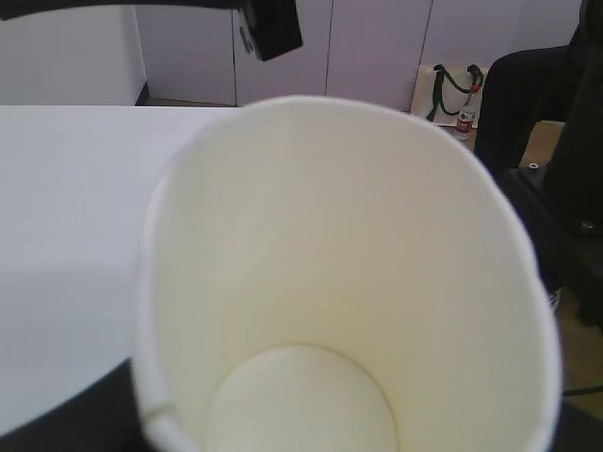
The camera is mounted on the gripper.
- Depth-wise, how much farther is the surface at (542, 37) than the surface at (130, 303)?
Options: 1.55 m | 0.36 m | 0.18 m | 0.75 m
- 1.55 m
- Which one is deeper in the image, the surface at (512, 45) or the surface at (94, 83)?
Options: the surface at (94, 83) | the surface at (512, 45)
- the surface at (512, 45)
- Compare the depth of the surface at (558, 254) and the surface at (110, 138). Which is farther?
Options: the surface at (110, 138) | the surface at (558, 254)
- the surface at (110, 138)
